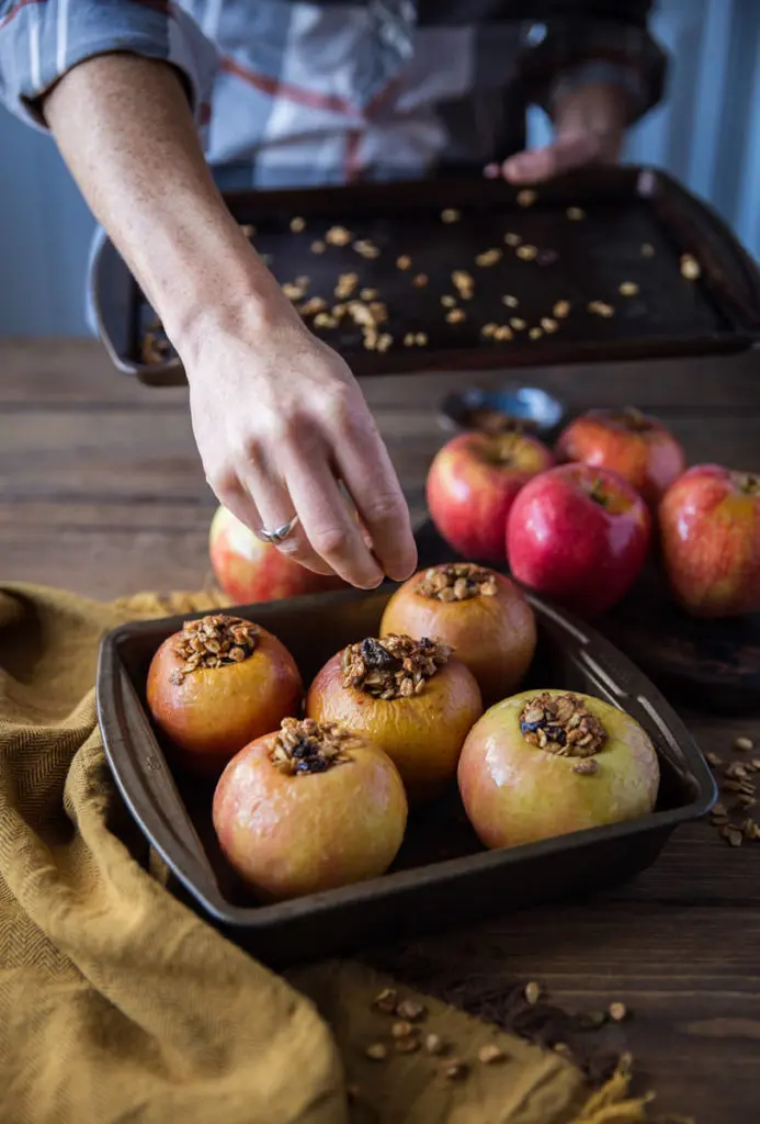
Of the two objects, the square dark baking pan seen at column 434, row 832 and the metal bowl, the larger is the square dark baking pan.
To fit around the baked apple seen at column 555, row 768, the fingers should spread eight centimetres.
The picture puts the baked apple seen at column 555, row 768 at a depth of sixty-three centimetres.
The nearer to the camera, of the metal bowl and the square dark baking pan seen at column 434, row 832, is the square dark baking pan.
